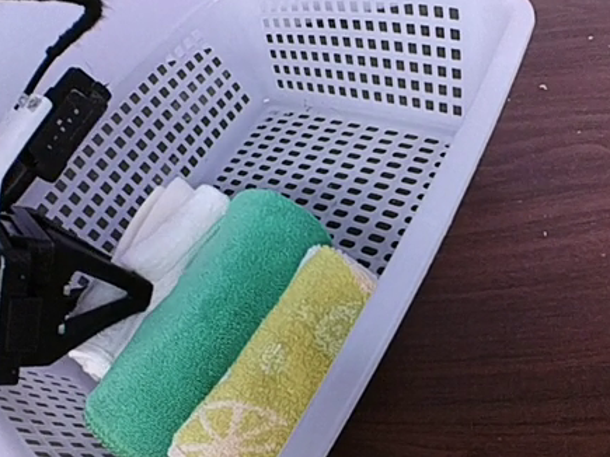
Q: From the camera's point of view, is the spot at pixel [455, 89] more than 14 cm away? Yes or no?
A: yes
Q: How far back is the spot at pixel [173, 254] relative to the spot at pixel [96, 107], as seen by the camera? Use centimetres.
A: approx. 5.6 cm
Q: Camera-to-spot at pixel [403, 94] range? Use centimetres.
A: approx. 32.3 cm
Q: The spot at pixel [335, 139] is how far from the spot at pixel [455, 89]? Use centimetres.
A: approx. 9.7 cm
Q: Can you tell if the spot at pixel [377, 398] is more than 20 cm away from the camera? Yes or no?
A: yes
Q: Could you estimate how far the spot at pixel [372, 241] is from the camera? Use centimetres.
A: approx. 28.8 cm
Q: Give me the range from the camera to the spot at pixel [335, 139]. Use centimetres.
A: approx. 35.0 cm
